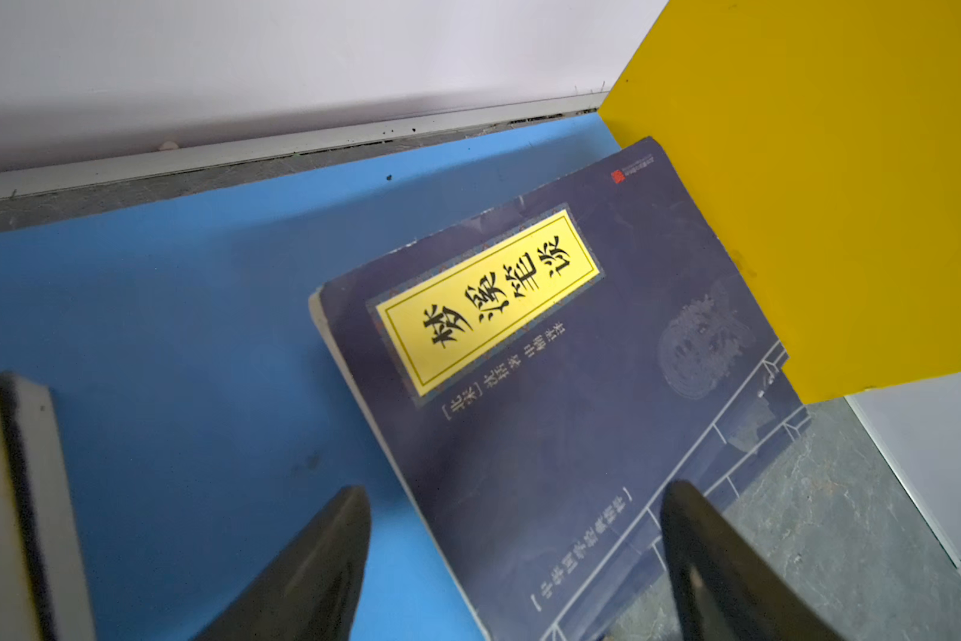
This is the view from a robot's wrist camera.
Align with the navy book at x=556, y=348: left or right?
right

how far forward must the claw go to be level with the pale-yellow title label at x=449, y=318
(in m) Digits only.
0.052

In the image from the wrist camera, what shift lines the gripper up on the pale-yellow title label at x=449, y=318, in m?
left by 0.018 / up by 0.016

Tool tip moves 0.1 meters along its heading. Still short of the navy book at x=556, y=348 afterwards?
no

